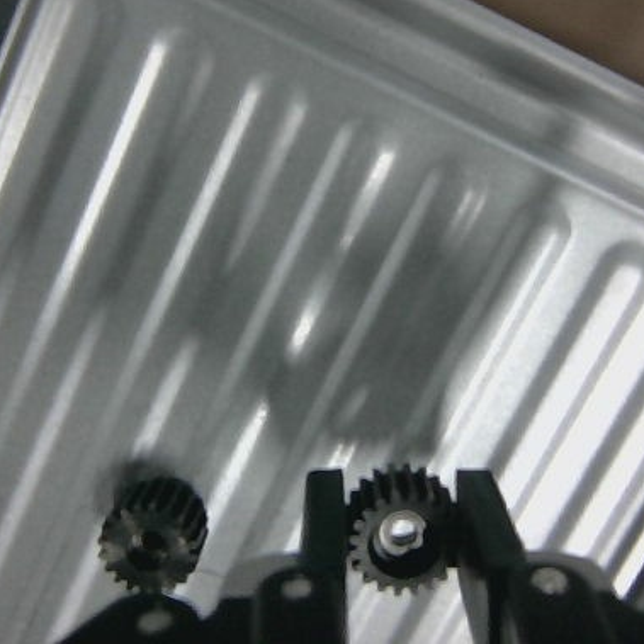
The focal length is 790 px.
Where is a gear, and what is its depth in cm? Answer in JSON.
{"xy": [155, 529], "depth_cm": 20.0}
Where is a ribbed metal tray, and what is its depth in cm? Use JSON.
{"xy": [208, 197], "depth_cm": 20.2}
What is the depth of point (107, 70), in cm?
19.6
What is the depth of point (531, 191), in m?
0.200
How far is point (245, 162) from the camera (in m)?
0.201
